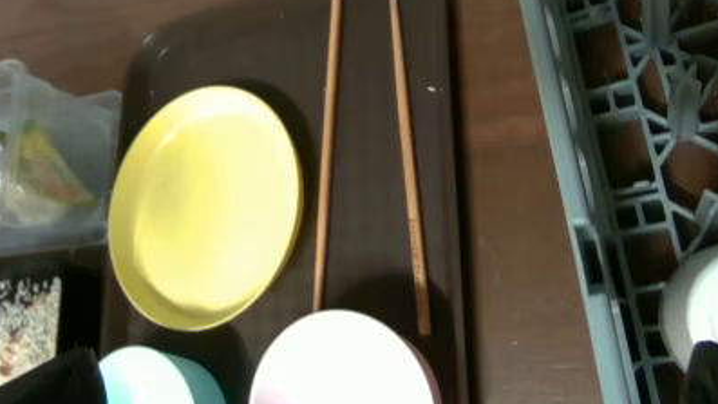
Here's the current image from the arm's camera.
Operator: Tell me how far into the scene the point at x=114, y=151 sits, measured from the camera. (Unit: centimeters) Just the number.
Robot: 52.2
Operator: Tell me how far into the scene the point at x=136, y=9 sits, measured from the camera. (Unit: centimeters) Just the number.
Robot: 55.3
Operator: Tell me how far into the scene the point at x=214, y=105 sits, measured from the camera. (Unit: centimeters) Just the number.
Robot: 46.2
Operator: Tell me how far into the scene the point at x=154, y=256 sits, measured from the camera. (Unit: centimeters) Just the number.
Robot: 47.7
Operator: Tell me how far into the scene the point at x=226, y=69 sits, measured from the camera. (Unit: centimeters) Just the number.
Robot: 48.0
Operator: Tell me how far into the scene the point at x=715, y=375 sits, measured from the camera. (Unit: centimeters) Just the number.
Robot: 8.5
